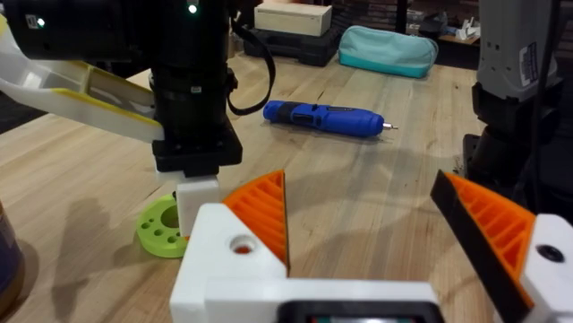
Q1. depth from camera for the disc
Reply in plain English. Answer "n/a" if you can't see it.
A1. Roughly 34.5 centimetres from the viewpoint.

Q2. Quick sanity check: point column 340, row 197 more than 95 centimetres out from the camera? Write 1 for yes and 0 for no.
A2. 0

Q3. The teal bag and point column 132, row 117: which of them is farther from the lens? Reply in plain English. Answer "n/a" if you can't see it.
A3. It's the teal bag.

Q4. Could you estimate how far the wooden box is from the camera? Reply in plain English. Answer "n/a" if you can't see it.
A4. Looks like 82.6 centimetres.

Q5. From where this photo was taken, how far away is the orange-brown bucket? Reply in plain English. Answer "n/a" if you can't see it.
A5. n/a

